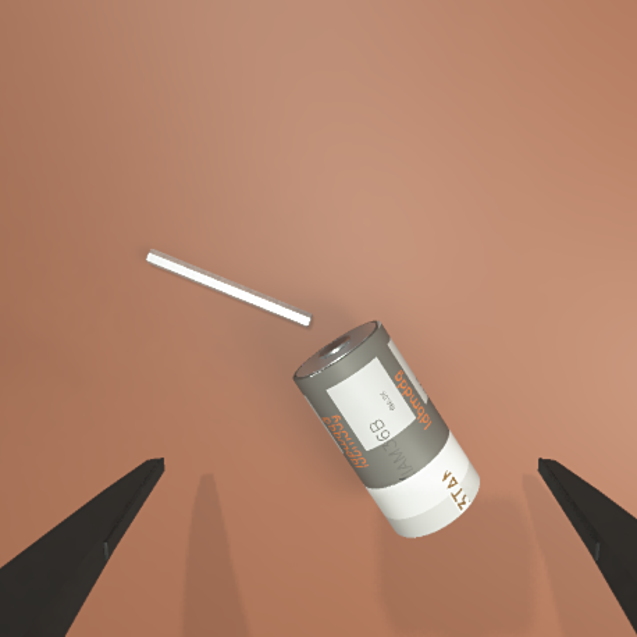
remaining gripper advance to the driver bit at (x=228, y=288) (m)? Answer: 0.036 metres
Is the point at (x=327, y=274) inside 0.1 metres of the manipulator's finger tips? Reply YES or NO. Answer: YES
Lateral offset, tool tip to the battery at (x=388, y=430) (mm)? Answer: 11 millimetres right
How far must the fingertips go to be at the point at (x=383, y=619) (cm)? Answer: 8.8 centimetres
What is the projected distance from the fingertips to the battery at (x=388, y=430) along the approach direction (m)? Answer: 0.006 metres
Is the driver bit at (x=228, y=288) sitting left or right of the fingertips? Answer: Left
